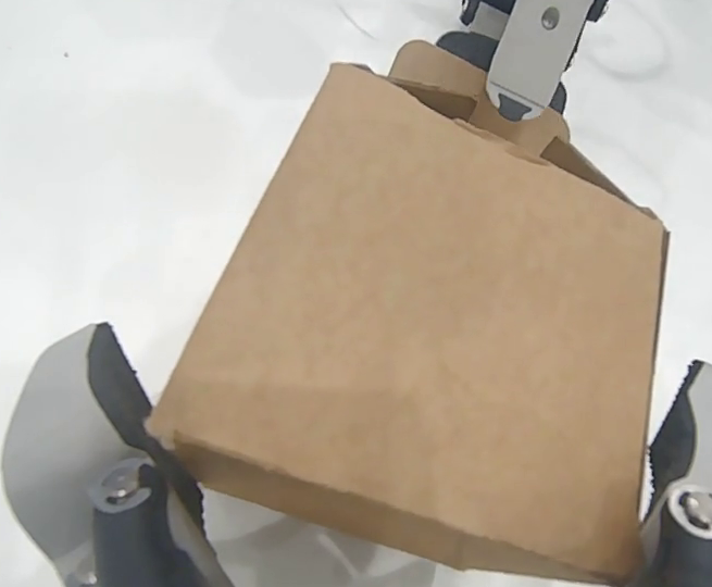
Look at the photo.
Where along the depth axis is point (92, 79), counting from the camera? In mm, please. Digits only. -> 195
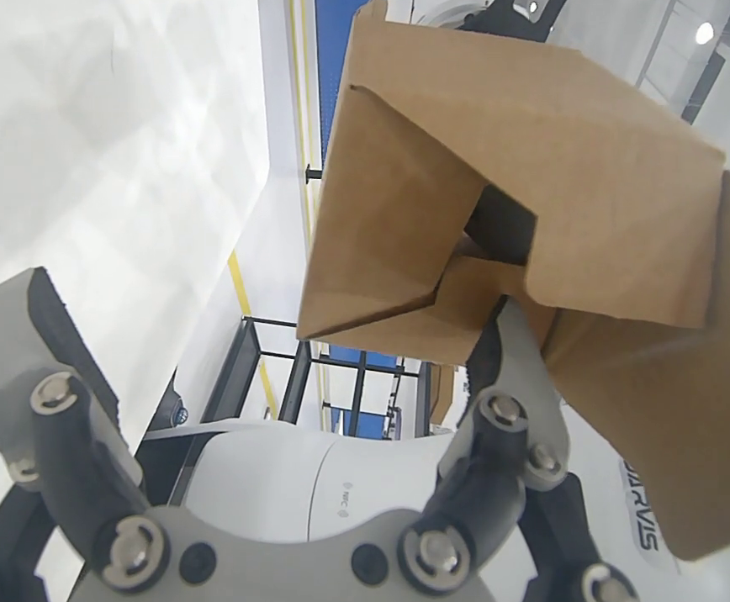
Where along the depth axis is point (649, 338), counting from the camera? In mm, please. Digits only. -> 104
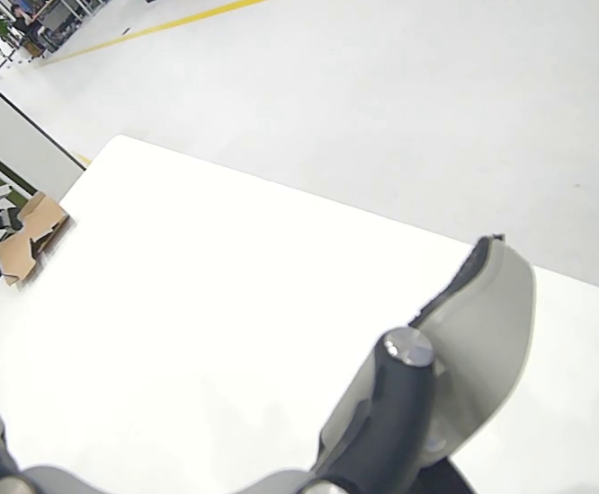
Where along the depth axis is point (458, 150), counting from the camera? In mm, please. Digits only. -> 1168
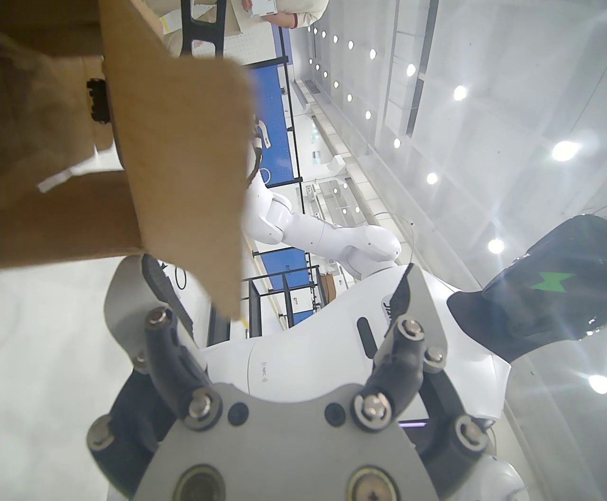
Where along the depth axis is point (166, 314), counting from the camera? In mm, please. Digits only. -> 76
